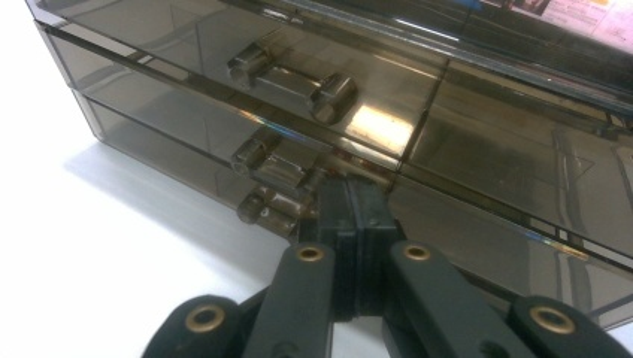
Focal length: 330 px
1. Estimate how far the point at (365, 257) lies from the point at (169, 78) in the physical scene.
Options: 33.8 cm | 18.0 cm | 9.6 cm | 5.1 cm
9.6 cm
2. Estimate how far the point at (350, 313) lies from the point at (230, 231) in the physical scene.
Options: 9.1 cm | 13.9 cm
9.1 cm
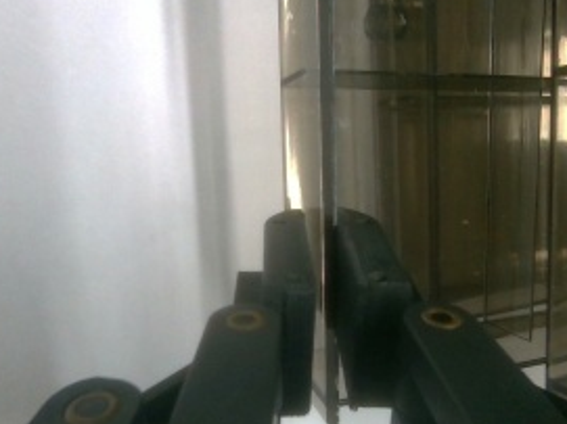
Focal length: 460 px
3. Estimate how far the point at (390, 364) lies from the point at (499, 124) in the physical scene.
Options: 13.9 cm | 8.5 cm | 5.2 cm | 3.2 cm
13.9 cm
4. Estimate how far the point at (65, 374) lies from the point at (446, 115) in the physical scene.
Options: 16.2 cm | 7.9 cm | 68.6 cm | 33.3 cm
16.2 cm
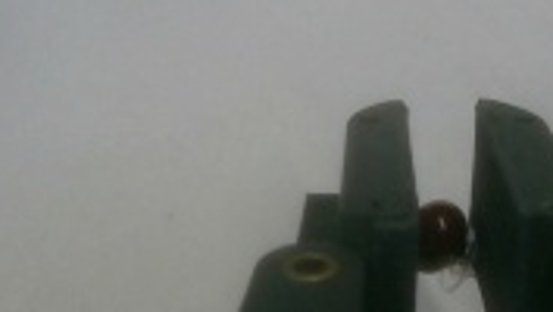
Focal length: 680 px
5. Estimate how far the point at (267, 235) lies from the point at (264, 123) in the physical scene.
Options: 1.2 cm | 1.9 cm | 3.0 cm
3.0 cm
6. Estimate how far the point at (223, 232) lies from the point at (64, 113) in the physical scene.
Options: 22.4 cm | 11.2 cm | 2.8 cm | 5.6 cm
5.6 cm
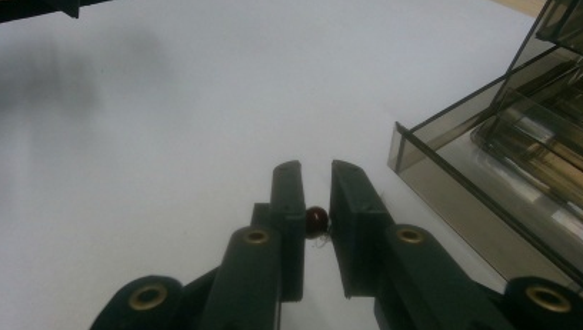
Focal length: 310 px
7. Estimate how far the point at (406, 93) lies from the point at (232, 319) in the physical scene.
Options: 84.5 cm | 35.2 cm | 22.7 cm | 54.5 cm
22.7 cm
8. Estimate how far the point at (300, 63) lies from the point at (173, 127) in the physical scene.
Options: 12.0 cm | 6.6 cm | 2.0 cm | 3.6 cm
12.0 cm
